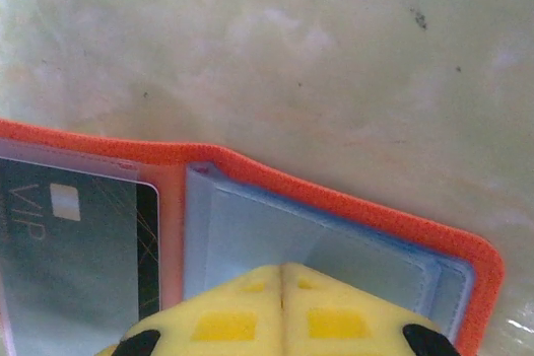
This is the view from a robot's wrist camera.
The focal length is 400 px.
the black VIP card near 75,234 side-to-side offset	5.9 centimeters to the left.
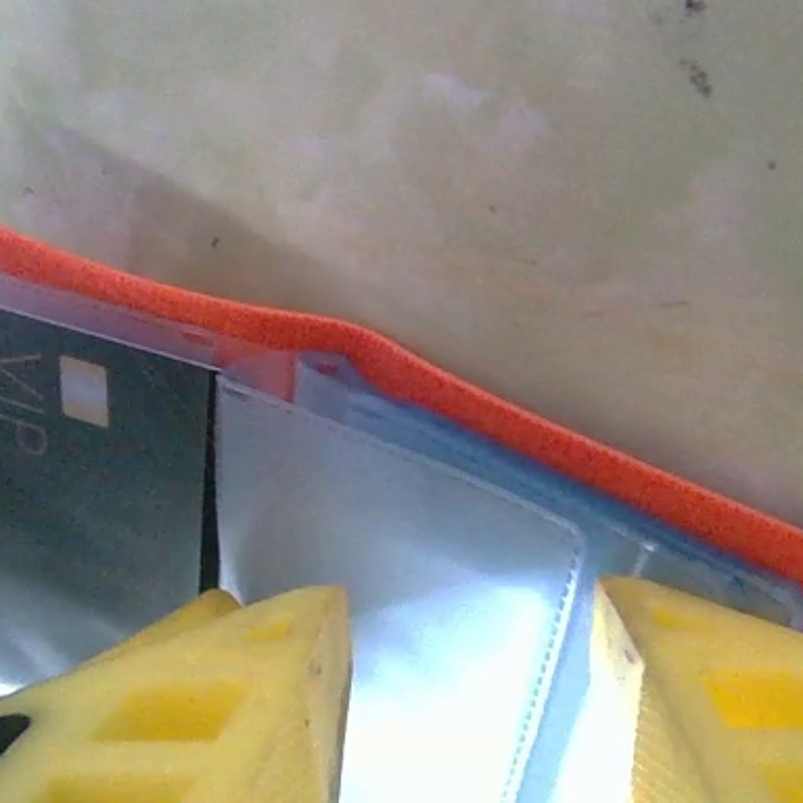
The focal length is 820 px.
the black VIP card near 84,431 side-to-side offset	5.9 centimeters to the left.
